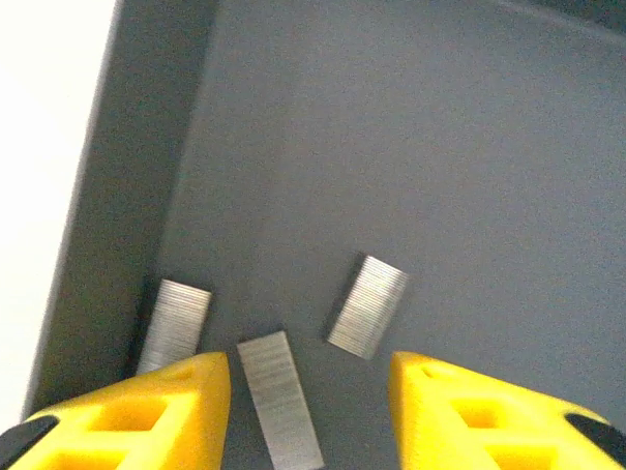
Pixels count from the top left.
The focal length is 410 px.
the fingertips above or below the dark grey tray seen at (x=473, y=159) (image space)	below
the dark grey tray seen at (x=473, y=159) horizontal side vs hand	right
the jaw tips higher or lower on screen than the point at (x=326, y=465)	higher
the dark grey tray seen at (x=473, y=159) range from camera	4 in
